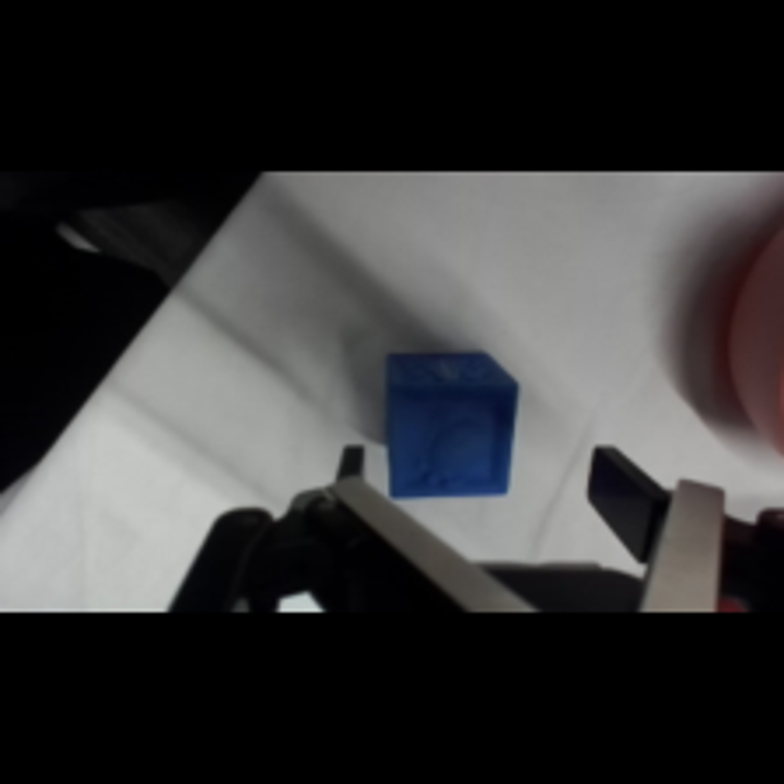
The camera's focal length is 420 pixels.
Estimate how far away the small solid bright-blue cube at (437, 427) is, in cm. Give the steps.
Real size ≈ 5.5 cm
Edges: (390, 427), (512, 427)
Apparent size = 512 - 390 = 122 px
Depth = focal length * real size / apparent size = 420 * 5.5 / 122 = 18.9 cm
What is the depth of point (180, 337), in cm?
21.8
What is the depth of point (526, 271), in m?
0.215
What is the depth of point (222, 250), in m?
0.206
